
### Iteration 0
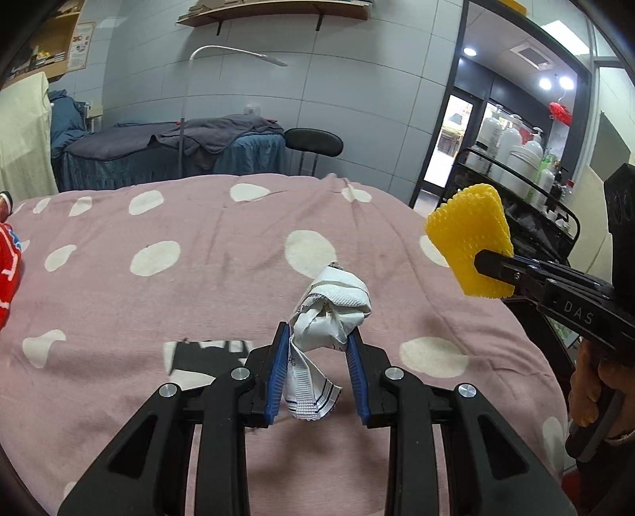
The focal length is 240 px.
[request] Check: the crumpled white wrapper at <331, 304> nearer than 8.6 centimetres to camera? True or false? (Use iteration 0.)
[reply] False

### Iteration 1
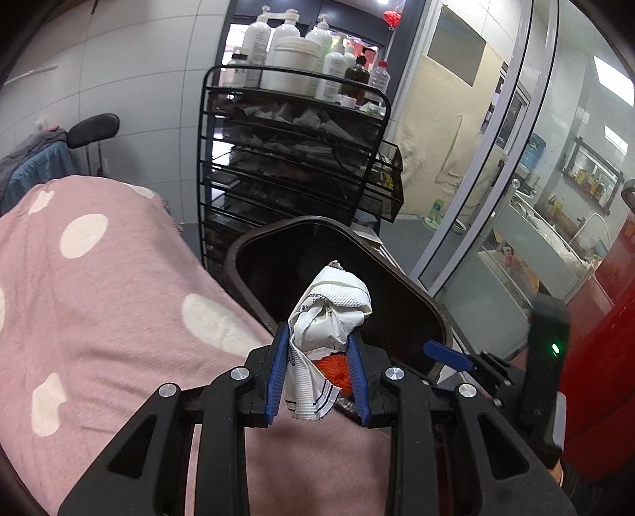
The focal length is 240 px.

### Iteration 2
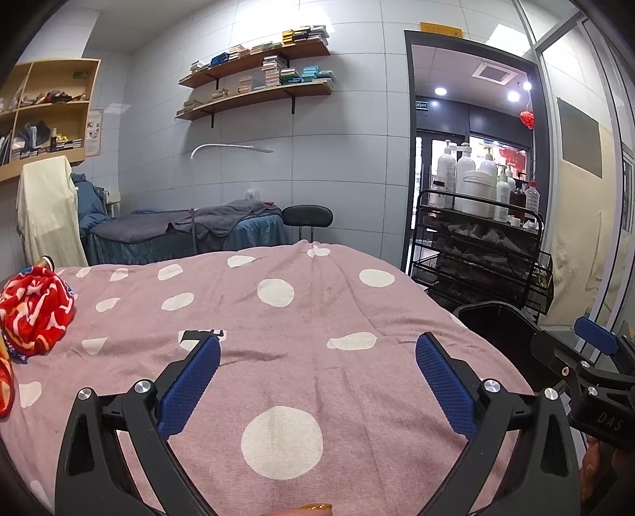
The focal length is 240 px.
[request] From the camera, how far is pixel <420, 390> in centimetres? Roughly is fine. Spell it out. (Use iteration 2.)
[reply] Nineteen centimetres
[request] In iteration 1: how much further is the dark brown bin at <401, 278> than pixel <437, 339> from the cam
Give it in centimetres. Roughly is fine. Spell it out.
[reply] Four centimetres
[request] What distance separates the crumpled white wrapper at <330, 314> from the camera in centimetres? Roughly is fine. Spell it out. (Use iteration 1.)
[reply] Twelve centimetres
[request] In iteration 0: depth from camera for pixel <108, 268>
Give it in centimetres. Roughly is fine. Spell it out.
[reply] Twenty-two centimetres
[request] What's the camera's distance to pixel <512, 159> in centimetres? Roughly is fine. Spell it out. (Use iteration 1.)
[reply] Sixty-four centimetres
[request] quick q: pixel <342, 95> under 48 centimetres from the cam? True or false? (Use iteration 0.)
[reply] False
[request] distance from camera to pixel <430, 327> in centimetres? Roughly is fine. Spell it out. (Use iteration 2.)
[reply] Thirty centimetres
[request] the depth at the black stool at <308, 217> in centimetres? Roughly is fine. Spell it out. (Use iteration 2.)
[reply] One hundred forty-three centimetres
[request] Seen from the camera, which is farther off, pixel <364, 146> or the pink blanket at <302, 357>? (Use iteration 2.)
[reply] Pixel <364, 146>
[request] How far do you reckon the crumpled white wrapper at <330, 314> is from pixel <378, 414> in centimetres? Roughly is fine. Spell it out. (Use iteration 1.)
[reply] Six centimetres
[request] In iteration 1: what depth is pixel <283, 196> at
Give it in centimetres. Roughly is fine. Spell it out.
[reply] Sixty-four centimetres
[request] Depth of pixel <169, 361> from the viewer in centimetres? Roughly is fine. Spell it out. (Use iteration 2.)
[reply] Twenty-four centimetres
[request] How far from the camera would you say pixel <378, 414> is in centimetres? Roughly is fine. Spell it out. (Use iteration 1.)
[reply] Six centimetres
